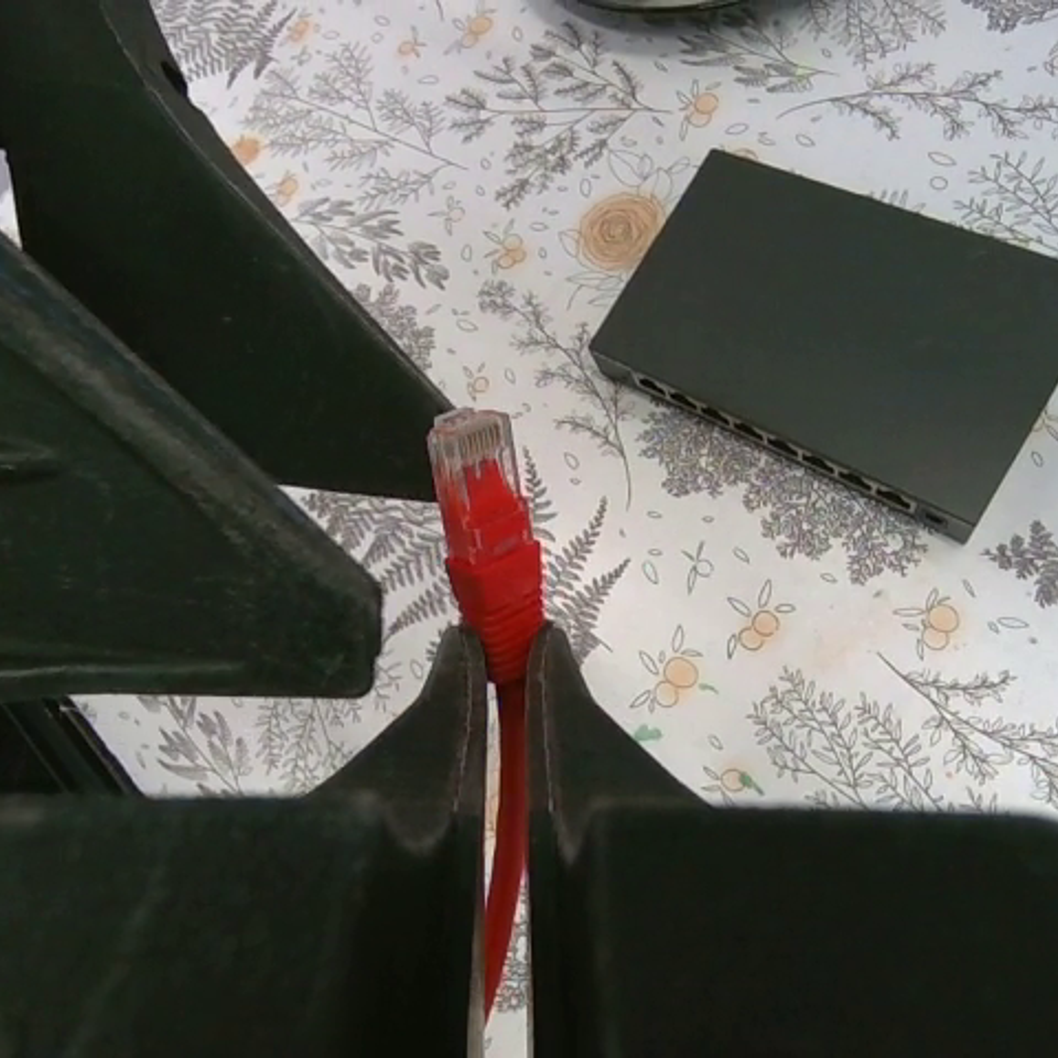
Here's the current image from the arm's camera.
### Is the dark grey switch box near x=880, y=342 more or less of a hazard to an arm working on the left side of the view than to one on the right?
less

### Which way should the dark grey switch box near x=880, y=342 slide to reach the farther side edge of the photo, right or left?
left

